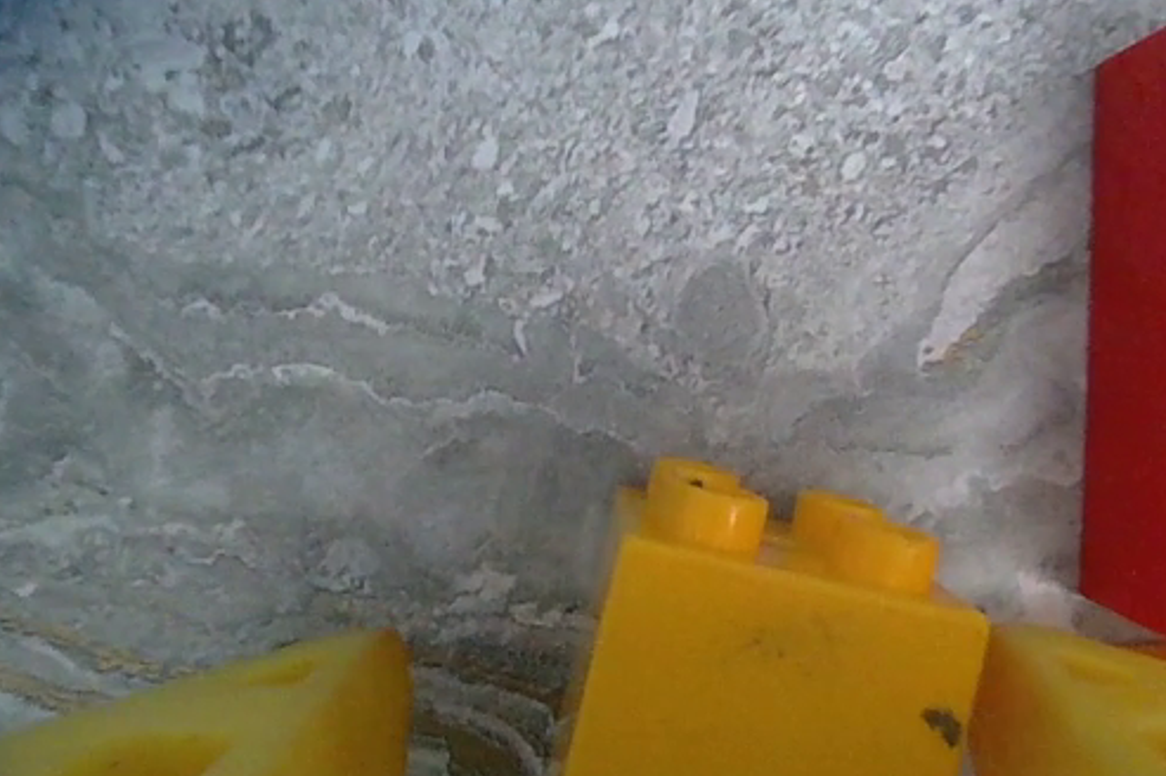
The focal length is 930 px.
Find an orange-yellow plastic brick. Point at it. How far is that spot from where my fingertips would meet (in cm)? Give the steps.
Where the fingertips would meet: pixel (684, 679), depth: about 9.3 cm
Orange-yellow plastic brick: pixel (779, 689), depth: about 7.4 cm
Ahead = object depth - fingertip depth = 7.4 - 9.3 = -1.9 cm
Right of the fingertips: about 0.7 cm
Down from the fingertips: about -0.6 cm
Straight-line distance = sqrt(ahead^2 + right^2 + down^2) = sqrt((-1.9)^2 + 0.7^2 + (-0.6)^2) = 2.1 cm
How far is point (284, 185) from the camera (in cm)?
10.3
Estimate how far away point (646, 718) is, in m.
0.07
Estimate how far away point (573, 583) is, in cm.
10.5
